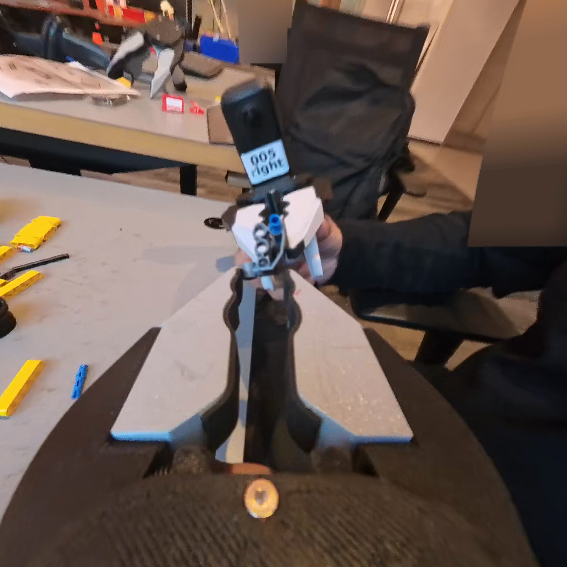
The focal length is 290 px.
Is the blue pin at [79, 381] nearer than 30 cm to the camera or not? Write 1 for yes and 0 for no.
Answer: 1
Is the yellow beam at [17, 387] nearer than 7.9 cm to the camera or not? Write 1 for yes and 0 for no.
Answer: 0
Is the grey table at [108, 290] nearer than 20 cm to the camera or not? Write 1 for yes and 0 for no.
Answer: 0
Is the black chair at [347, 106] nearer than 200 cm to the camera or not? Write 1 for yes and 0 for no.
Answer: 1
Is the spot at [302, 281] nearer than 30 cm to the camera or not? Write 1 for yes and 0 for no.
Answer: 1
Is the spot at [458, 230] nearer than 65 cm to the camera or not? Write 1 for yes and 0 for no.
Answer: 1
